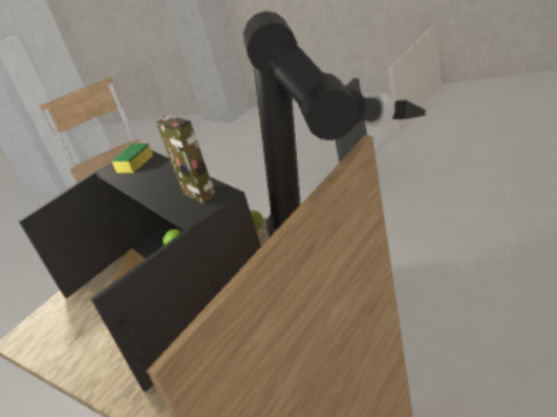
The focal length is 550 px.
distance from camera to the sponge near (132, 158) in inches? Answer in JSON. -> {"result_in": 57.4}
Quick one: depth of the box near (186, 158) in inches? Answer in JSON. -> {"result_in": 46.3}
How far is it from the sponge near (132, 158) over to the box near (186, 158) in inches? Answer in JSON. -> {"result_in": 13.5}
Under 96 in from the camera, the spot at pixel (327, 125)? Answer in JSON. -> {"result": true}
the spot at pixel (161, 226) vs the spot at pixel (178, 135), which is further away
Answer in JSON. -> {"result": "spot at pixel (161, 226)"}
From the camera, how far is the spot at pixel (68, 403) in inches? Answer in JSON. -> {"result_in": 87.4}
